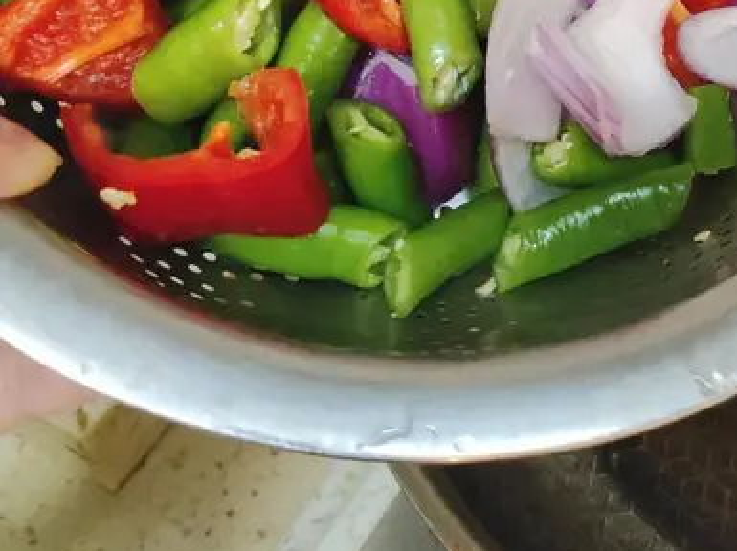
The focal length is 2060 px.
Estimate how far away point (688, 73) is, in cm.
46.5
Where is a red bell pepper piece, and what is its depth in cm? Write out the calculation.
Location: (215, 171)
Edges: (90, 182), (312, 161)
Size in pixels = √((312 − 90)² + (182 − 161)²) = 223 px
True size ≈ 4.5 cm
Distance = focal length × true size / size in pixels = 2060 × 4.5 / 223 = 41.6 cm
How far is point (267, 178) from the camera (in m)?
0.42
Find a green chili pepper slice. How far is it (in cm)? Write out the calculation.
Location: (590, 224)
Edges: (494, 264), (693, 175)
Size in pixels = √((693 − 494)² + (264 − 175)²) = 218 px
True size ≈ 4.7 cm
Distance = focal length × true size / size in pixels = 2060 × 4.7 / 218 = 44.4 cm
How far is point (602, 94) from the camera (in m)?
0.45
